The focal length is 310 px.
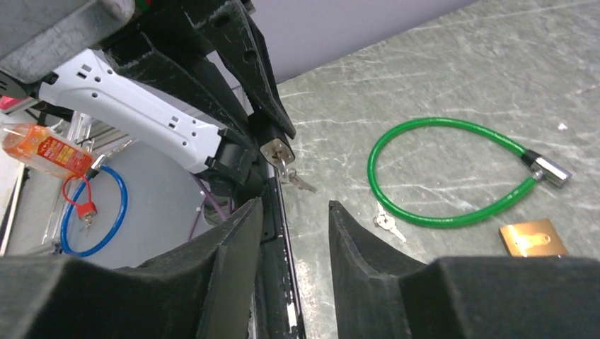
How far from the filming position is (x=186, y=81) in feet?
0.52

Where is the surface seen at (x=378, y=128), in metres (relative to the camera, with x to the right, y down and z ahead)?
(0.129, -0.070, 0.541)

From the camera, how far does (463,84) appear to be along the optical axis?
526 millimetres

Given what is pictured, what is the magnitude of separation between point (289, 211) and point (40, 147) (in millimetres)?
582

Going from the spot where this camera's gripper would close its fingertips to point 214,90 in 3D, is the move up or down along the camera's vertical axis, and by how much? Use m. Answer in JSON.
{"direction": "up", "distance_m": 0.065}

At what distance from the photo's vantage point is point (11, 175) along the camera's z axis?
7.660 feet

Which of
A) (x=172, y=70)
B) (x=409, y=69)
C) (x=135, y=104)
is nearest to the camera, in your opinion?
(x=172, y=70)

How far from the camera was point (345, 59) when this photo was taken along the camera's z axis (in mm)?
656

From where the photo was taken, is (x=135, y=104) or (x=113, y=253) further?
(x=113, y=253)

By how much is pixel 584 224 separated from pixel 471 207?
4.85 inches

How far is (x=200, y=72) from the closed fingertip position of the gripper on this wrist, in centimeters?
9.5

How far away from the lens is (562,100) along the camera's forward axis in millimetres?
455

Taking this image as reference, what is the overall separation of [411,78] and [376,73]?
7.1 cm

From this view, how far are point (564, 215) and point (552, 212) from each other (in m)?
0.01

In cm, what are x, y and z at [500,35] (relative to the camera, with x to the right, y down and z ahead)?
(35.3, -24.0, 55.1)

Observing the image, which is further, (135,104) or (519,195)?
(519,195)

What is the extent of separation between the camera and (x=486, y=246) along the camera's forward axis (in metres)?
0.40

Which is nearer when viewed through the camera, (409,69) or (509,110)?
(509,110)

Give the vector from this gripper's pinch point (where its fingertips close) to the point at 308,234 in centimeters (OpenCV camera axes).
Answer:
(1.0, 8.6, 33.8)

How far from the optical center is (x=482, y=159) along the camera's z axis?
1.480 ft

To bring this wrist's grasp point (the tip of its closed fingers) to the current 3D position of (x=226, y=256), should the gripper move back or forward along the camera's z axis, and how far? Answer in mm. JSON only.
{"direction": "back", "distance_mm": 66}

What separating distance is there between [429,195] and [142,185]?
583 mm

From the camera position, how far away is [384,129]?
0.54m

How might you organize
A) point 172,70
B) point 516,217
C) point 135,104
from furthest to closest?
point 516,217, point 135,104, point 172,70

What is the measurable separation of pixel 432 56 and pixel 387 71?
87mm

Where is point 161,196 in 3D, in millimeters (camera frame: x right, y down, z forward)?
(-297, 59, 632)

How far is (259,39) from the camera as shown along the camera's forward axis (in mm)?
206
